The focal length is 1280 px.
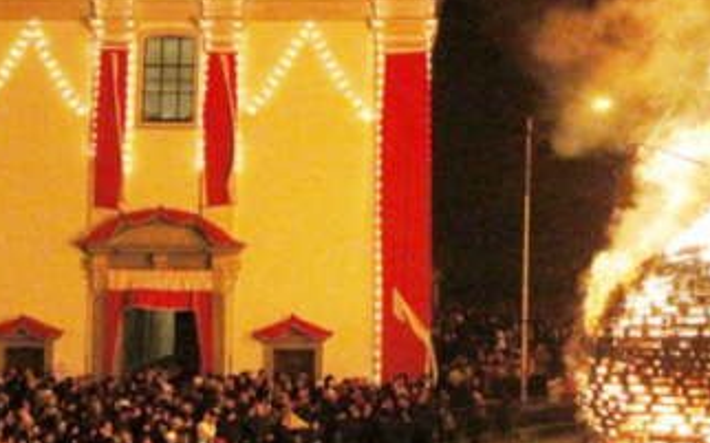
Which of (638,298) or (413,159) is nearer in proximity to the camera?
(638,298)

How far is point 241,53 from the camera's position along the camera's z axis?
26.9 metres

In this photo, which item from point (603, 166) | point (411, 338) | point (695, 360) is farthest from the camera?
point (603, 166)

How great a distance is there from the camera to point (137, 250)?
1045 inches

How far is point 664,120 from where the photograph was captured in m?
27.1

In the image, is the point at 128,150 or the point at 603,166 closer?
the point at 128,150

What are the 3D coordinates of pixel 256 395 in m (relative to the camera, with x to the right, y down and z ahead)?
(-1.57, 2.79, 21.17)

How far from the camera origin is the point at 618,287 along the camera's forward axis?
1295 centimetres

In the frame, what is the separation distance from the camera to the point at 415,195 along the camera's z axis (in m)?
26.3

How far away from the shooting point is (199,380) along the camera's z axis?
2197cm

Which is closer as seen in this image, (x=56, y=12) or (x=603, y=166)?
(x=56, y=12)

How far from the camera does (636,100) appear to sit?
27848 millimetres

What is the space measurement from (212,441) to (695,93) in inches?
538

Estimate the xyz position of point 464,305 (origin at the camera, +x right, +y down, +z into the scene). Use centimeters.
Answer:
(351, 265, 4118)

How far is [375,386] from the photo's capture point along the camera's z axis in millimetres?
23276

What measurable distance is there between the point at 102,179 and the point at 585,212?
2022 centimetres

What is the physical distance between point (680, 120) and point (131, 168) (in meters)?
11.5

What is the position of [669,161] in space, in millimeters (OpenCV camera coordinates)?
(6369, -1200, 25638)

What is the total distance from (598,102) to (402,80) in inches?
167

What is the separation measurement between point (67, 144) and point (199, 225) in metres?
3.44

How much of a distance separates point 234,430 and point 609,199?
78.1 ft

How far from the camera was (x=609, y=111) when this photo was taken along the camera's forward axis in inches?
1140

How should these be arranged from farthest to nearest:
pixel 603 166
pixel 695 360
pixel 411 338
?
pixel 603 166, pixel 411 338, pixel 695 360
